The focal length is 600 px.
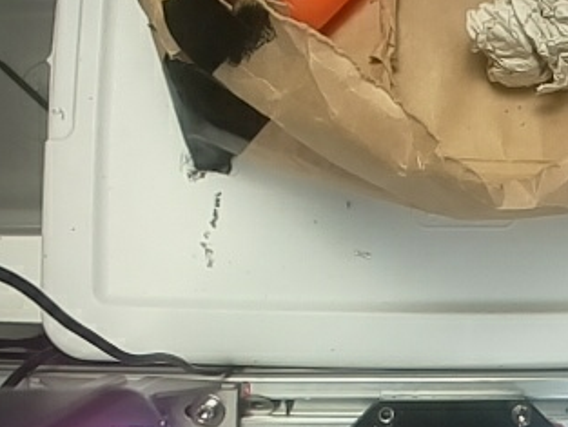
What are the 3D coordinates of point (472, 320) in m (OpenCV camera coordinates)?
(0.087, 0.050, 0.270)

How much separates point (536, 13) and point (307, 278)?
0.518ft

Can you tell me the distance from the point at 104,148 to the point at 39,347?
4.23 inches

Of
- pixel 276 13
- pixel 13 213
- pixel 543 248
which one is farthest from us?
pixel 13 213

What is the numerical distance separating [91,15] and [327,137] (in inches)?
7.55

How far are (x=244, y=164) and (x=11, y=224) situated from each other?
0.435 feet

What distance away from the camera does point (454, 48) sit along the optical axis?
0.282 metres

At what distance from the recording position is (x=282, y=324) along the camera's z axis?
0.285 m

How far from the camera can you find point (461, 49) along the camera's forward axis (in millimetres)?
281

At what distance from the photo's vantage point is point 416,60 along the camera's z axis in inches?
11.17

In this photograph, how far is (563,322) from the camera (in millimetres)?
263

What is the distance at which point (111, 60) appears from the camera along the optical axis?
310mm

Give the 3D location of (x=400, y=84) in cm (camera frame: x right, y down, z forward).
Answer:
(5.5, -6.2, 28.4)

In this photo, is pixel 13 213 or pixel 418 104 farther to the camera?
pixel 13 213

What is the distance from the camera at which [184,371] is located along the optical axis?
29.4 centimetres

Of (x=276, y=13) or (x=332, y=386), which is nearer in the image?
(x=276, y=13)

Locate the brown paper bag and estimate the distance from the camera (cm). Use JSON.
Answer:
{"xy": [365, 119], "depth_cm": 16.1}

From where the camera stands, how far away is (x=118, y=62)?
0.309 m

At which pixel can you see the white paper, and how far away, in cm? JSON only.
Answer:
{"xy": [541, 31], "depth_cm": 24.2}
